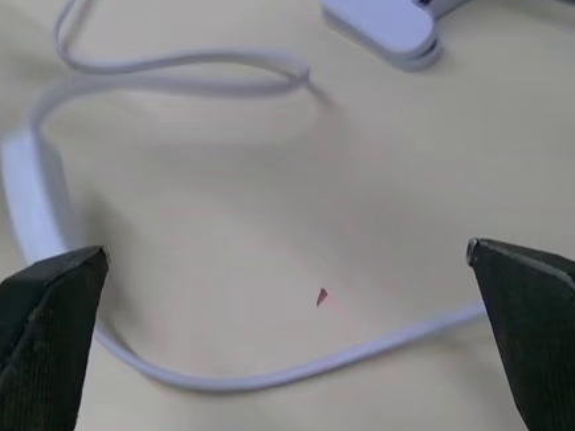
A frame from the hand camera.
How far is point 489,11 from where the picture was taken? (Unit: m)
Maybe 0.272 m.
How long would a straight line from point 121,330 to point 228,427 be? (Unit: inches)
I get 2.1 in.
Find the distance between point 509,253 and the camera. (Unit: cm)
Approximately 9.4 cm.
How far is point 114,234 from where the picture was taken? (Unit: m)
Roughly 0.210 m.
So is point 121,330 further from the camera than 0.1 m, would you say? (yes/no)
Yes.
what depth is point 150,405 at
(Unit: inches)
That's 6.5 in.
